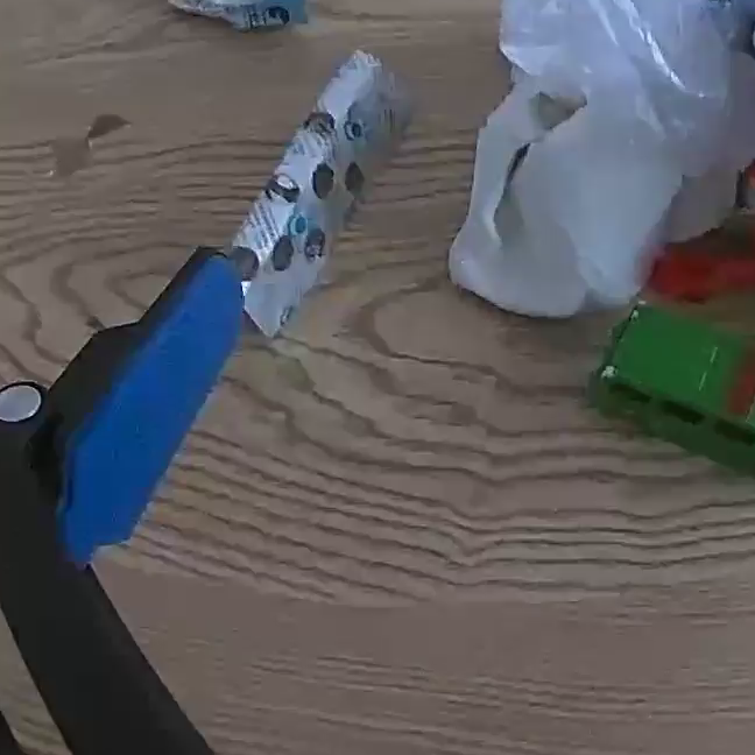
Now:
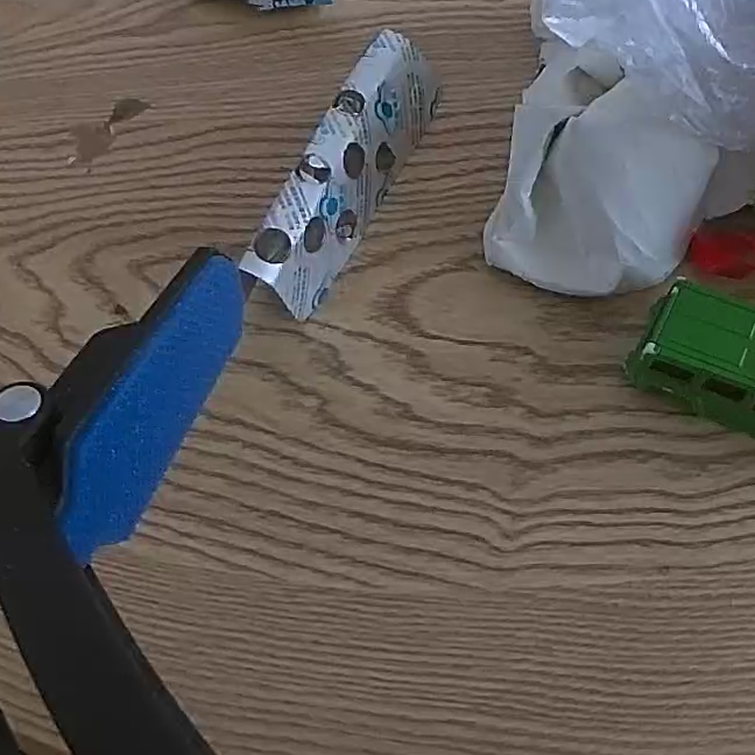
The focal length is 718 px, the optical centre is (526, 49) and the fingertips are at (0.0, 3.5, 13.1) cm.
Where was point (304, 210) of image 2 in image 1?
[273, 229]
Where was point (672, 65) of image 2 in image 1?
[630, 93]
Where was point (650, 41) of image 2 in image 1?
[608, 69]
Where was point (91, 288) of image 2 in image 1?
[68, 300]
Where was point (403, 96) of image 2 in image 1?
[373, 116]
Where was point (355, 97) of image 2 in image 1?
[326, 117]
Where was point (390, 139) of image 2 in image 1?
[359, 159]
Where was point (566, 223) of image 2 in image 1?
[529, 245]
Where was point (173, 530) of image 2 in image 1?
[148, 540]
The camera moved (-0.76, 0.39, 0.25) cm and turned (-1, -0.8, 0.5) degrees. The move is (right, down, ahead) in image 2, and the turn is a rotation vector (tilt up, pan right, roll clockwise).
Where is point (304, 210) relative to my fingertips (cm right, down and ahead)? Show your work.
Same point in image 1: (273, 229)
Lens distortion: too large to triangulate
Depth by eye ≈ 20.8 cm
Right of the camera ≈ -6.8 cm
Down from the camera ≈ 4.9 cm
From the fingertips = (right, down, depth) - fingertips = (-6.8, 4.9, 20.8) - (0.0, 3.5, 13.1) = (-6.8, 1.4, 7.7) cm
Would closing now pinch that exact spot? no
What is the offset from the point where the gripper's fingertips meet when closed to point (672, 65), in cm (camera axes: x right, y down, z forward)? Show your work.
Same point in image 1: (630, 93)
Lens distortion: small
Corrected for the turn = (630, 93) rotated by (1, 0.8, -0.5) degrees = (640, 80)
Shift in x = 640 - 672 = -32 px
Pixels from centre = 640 - 526 = 114 px
Depth = (focal length × move right - pixels from centre × move ahead) / shift = (718 × (-0.76) - 114 × 0.25) / (-32) = (-545.68 - 28.5) / (-32) = -574.18 / (-32) = 17.9 cm
Right of the camera = (x - centre x) × depth / focal length = (672 - 526) × 17.9 / 718 = 3.6 cm
Down from the camera = (y - centre y) × depth / focal length = (65 - 49) × 17.9 / 718 = 0.4 cm
From the fingertips = (right, down, depth) - fingertips = (3.6, 0.4, 17.9) - (0.0, 3.5, 13.1) = (3.6, -3.1, 4.8) cm
Would closing now pinch that exact spot? no
